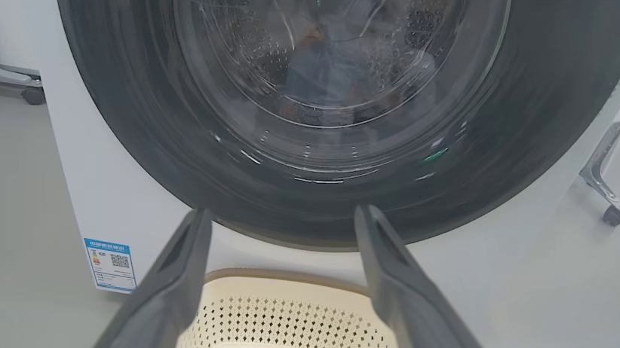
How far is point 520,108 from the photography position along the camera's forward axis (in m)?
0.335

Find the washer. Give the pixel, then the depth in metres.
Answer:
[96,205], 0.424 metres

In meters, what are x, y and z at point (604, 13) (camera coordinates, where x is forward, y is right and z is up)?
(0.279, 0.215, 0.118)

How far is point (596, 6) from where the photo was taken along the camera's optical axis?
0.915ft

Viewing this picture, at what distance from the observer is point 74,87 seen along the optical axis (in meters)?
0.346

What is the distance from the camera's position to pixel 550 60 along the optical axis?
31.1 centimetres

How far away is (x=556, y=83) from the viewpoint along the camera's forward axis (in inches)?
12.40

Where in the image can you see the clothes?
(326, 65)

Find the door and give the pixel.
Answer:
[133,77]

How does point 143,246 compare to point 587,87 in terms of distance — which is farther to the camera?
point 143,246

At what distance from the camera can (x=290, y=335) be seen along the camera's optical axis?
0.474 m

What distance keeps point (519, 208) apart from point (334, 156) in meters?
0.194

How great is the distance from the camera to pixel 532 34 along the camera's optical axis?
311 mm

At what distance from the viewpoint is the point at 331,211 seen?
1.284 ft

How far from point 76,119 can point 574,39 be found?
0.458m

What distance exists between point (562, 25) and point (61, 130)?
47.6 centimetres

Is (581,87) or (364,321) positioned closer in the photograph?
(581,87)

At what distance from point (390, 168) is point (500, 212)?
12.2 cm

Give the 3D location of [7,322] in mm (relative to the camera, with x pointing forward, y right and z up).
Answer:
(380, -343, -170)
